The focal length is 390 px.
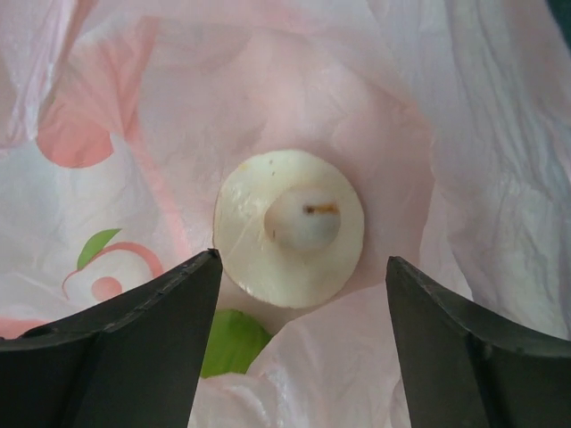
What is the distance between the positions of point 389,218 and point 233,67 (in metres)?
0.125

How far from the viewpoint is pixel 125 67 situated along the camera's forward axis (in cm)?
26.0

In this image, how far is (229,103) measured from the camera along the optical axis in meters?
0.234

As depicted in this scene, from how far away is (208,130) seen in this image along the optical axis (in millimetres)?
244

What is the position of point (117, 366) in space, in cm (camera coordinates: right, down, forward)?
(-3.3, 3.0, 7.7)

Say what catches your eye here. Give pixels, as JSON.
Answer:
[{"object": "mushroom", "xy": [287, 227]}]

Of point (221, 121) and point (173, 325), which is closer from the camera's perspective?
point (173, 325)

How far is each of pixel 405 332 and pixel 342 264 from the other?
0.100 metres

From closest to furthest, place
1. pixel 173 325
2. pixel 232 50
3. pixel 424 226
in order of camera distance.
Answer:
pixel 173 325, pixel 424 226, pixel 232 50

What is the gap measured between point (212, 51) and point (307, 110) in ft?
0.237

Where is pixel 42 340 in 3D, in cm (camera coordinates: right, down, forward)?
(-4.2, 2.2, 7.0)

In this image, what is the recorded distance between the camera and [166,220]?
0.884ft

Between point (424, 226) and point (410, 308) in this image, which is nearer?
point (410, 308)

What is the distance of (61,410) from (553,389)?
7.2cm

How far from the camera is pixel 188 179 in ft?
0.841

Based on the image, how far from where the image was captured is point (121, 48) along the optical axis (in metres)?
0.260

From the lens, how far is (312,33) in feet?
0.687

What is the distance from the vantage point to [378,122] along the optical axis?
7.89 inches
